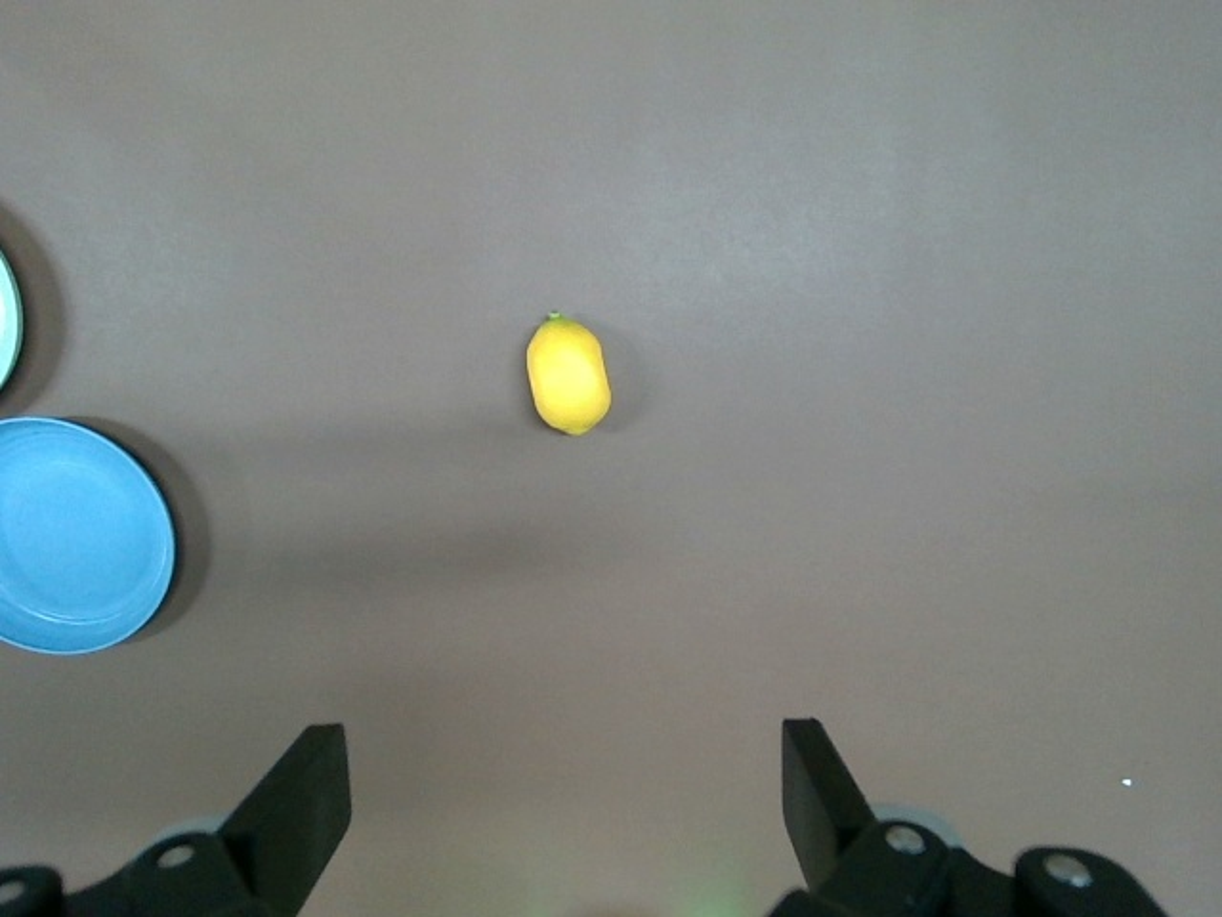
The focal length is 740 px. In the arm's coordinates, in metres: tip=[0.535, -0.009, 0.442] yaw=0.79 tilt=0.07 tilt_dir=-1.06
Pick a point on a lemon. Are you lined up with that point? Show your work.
Lemon: pixel (566, 371)
Going straight down, the gripper lands at: (606, 437)
Error right in the picture: about -0.027 m
Error up in the picture: about 0.057 m
Picture right, in the arm's axes = (cos(yaw), sin(yaw)) = (cos(0.79), sin(0.79)) = (0.704, 0.710)
Picture up, in the arm's axes = (-sin(yaw), cos(yaw)) = (-0.710, 0.704)
Move = error right * picture right + error up * picture up = -0.027 * (0.704, 0.710) + 0.057 * (-0.710, 0.704) = (-0.059, 0.021) m
Target = tip + move = (0.535, -0.009) + (-0.059, 0.021) = (0.476, 0.012) m
Length of the move = sqrt((-0.059)^2 + 0.021^2) = 0.063 m
Lined up (within 0.02 m)? 0.063 >= 0.02, so no
